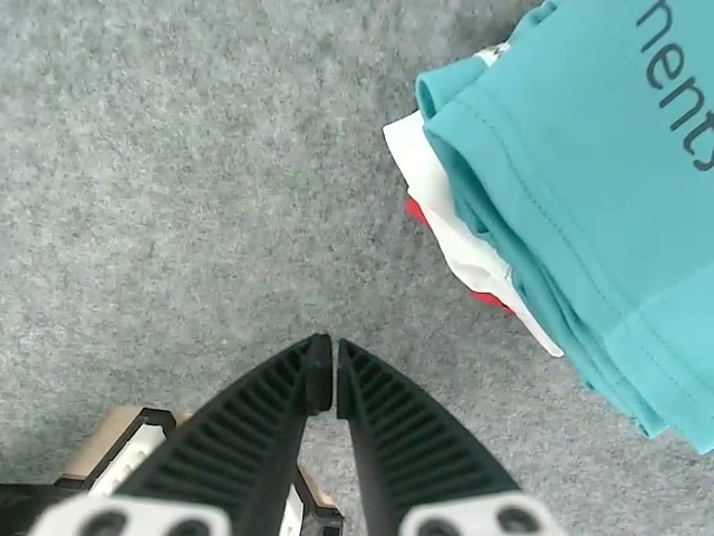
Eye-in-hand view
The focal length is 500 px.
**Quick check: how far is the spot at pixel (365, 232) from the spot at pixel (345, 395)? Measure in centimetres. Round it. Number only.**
12

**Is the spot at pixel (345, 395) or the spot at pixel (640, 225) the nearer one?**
spot at pixel (345, 395)

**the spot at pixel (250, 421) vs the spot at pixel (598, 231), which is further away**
spot at pixel (598, 231)

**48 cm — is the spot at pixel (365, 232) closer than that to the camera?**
yep

